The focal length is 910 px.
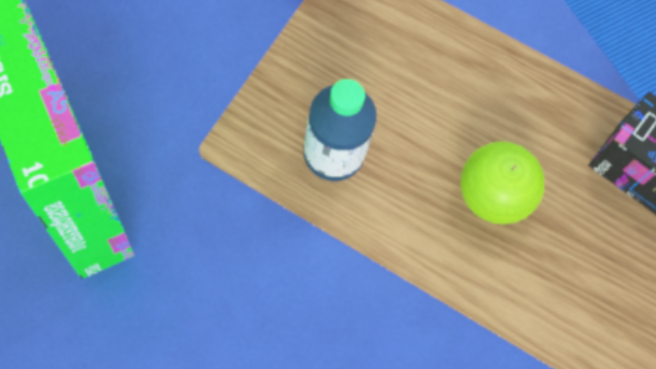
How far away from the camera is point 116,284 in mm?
876

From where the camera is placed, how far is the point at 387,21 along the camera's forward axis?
995 millimetres

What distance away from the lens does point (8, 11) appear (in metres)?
0.678

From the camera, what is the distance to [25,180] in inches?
25.02

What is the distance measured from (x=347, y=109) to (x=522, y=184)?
19.1 cm

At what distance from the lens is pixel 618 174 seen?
93.0 centimetres

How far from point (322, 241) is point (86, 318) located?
239 millimetres

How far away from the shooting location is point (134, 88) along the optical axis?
3.101 feet

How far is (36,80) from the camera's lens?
66.1cm

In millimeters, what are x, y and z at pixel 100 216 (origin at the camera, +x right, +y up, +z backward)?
(-188, -27, -748)

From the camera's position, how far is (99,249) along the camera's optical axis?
819mm

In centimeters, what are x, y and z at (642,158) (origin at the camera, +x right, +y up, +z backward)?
(30.2, 2.6, -88.2)
